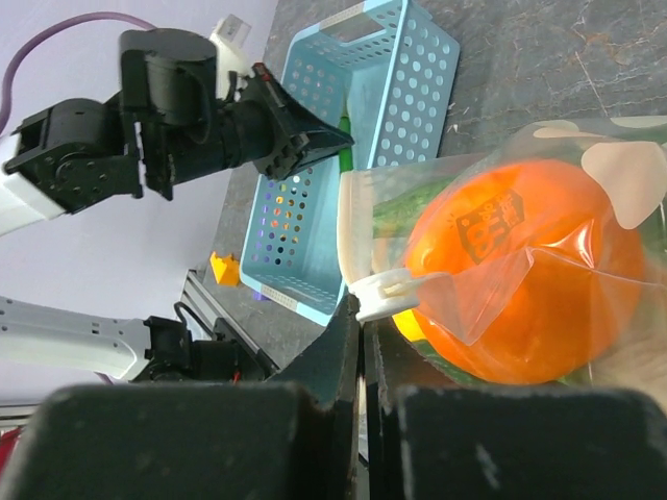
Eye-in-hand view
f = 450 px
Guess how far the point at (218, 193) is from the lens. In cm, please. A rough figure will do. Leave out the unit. 92
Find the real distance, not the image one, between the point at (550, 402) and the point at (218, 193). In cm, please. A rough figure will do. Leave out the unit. 93
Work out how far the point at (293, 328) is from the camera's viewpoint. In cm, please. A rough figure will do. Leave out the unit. 58
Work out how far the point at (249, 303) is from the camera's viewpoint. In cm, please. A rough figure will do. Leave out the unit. 70
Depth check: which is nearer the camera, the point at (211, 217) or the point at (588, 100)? point at (588, 100)
